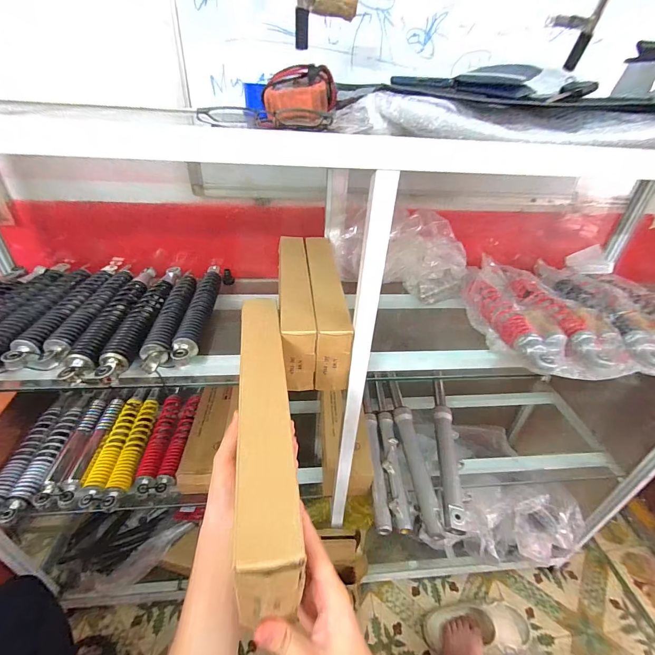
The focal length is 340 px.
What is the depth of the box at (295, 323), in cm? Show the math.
Edges: (287, 236), (306, 390)
Physical size ≈ 29.6 cm
Apparent size = √((306 − 287)² + (390 − 236)²) = 155 px
Distance = focal length × physical size ÷ apparent size = 340 × 29.6 ÷ 155 = 64.9 cm
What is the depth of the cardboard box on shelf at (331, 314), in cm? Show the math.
Edges: (325, 238), (336, 390)
Physical size ≈ 29.6 cm
Apparent size = √((336 − 325)² + (390 − 238)²) = 152 px
Distance = focal length × physical size ÷ apparent size = 340 × 29.6 ÷ 152 = 66.2 cm
